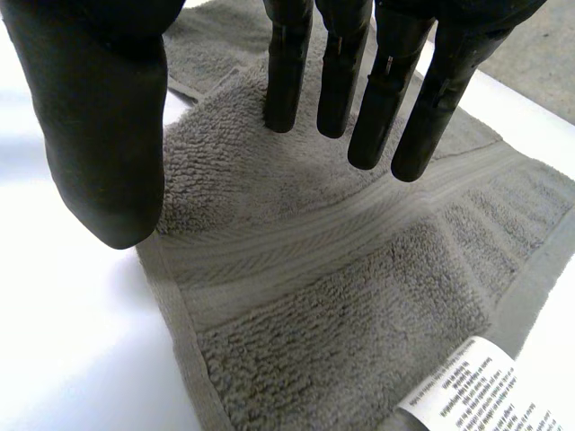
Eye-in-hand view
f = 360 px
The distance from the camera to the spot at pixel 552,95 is 641 mm.
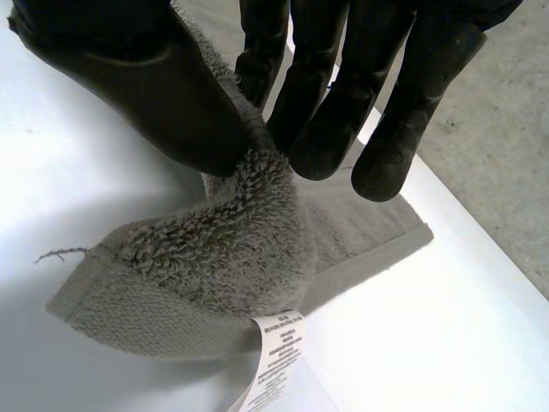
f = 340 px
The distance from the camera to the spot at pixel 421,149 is 630 mm.
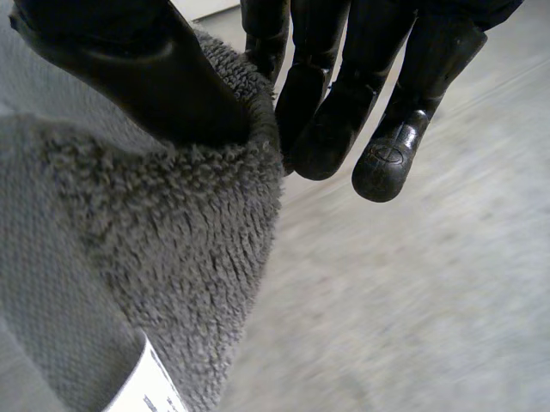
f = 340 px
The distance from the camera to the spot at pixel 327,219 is 625 mm.
